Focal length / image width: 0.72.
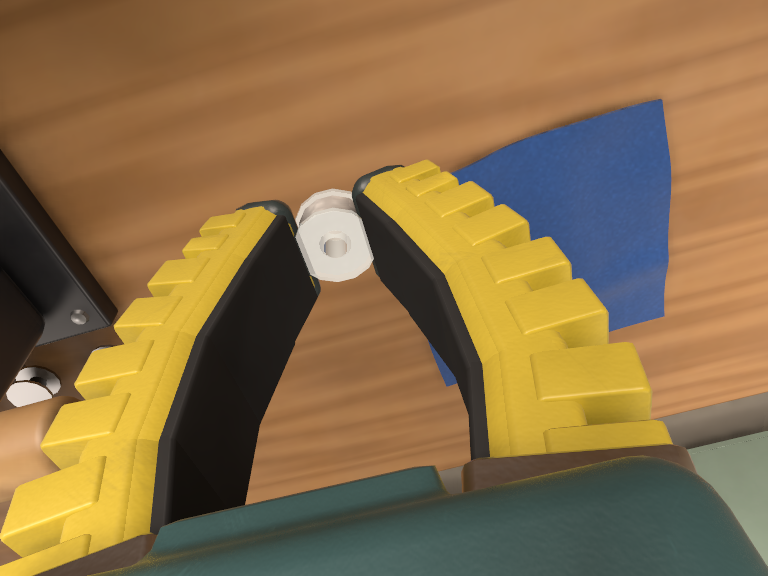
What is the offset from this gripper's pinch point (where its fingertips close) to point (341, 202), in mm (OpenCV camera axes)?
(2, -10, -1)

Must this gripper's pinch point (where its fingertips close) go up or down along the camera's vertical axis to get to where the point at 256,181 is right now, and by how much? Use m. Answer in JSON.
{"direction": "up", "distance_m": 0.032}

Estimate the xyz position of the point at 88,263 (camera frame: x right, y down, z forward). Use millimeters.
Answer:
(-129, -11, 245)

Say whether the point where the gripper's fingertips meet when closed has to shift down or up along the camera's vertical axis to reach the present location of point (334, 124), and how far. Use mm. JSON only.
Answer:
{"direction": "up", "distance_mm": 52}

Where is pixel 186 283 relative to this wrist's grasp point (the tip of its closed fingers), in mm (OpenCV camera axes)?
(-27, 10, -28)

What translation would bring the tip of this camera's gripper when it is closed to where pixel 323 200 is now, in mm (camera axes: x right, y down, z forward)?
(-3, -10, 0)

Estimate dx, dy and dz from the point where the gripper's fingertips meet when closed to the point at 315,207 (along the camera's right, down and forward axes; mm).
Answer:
(-5, -9, -2)

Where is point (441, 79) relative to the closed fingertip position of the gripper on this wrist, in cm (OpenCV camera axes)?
(3.4, -6.7, 7.2)

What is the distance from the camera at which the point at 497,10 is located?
0.653 feet

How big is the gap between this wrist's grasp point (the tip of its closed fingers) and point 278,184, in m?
0.10

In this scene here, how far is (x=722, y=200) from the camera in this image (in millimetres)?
254

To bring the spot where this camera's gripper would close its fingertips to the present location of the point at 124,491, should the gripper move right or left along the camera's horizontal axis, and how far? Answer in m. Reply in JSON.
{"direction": "left", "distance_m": 0.022}

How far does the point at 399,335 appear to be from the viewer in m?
0.28

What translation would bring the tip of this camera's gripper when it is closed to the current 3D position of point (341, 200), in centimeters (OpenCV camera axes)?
(0.2, -1.0, 0.0)

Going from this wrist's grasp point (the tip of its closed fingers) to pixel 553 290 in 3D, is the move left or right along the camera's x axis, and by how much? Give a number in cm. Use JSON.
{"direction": "right", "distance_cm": 3.7}

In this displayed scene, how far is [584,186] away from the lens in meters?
0.24

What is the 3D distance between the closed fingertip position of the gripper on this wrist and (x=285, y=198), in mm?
103

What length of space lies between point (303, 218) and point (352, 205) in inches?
0.50
